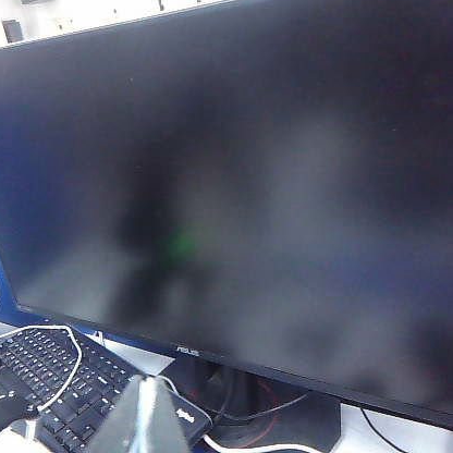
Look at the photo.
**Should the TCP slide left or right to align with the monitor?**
right

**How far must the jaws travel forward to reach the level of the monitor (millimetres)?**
255

